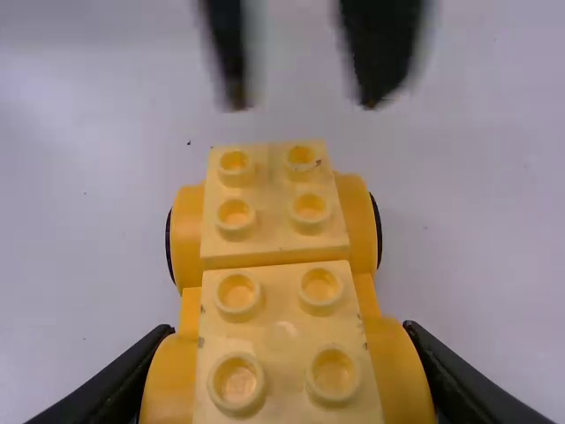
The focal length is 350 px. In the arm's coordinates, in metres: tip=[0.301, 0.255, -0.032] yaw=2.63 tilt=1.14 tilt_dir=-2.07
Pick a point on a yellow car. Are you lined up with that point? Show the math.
Yellow car: at (280, 339)
Going straight down, the gripper lands at: (286, 343)
Gap right in the picture ≈ 0.000 m
Gap up in the picture ≈ -0.010 m
Picture right, in the arm's axes = (cos(yaw), sin(yaw)) = (cos(2.63), sin(2.63)) = (-0.872, 0.490)
Picture up, in the arm's axes = (-sin(yaw), cos(yaw)) = (-0.490, -0.872)
Move = gap right × picture right + gap up × picture up = 0.000 × (-0.872, 0.490) + (-0.010) × (-0.490, -0.872) = (0.005, 0.009) m
New position = tip + move = (0.301, 0.255) + (0.005, 0.009) = (0.306, 0.264) m
Length of the move = √(0.005² + 0.009²) = 0.010 m
Lined up (within 0.02 m)? 0.010 < 0.02, so yes
